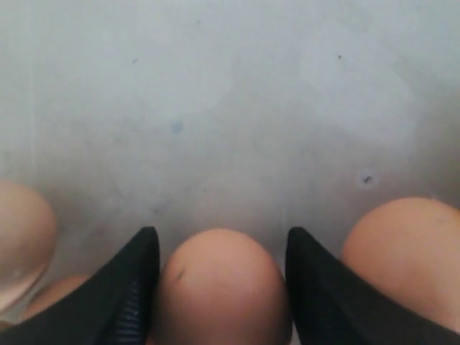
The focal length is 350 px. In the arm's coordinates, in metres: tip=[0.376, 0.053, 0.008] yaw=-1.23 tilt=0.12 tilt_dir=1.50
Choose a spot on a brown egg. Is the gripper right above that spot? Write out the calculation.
Brown egg: at (223, 294)
Going straight down, the gripper lands at: (227, 252)
Gap right in the image ≈ 0.001 m
Gap up in the image ≈ 0.006 m, ignoring height (the point only appears below the landing spot because of the viewpoint)
Image right, in the arm's axes = (cos(yaw), sin(yaw)) = (cos(-1.23), sin(-1.23)) = (0.334, -0.942)
Image up, in the arm's axes = (-sin(yaw), cos(yaw)) = (0.942, 0.334)
Move = gap right · image right + gap up · image up = 0.001 · (0.334, -0.942) + 0.006 · (0.942, 0.334) = (0.006, 0.001) m
Goal = tip + move = (0.376, 0.053) + (0.006, 0.001) = (0.382, 0.054) m
Length of the move = √(0.006² + 0.001²) = 0.006 m
Lined up (within 0.02 m)? 0.006 < 0.02, so yes
